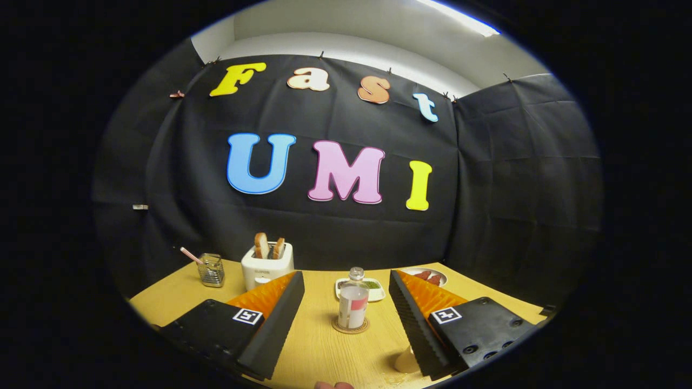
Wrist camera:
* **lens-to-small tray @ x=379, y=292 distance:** 0.502 m
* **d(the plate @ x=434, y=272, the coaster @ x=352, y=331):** 0.479 m
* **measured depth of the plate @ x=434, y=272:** 0.630 m
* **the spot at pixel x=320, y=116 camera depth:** 0.743 m
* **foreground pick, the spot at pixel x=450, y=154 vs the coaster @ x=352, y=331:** the coaster @ x=352, y=331
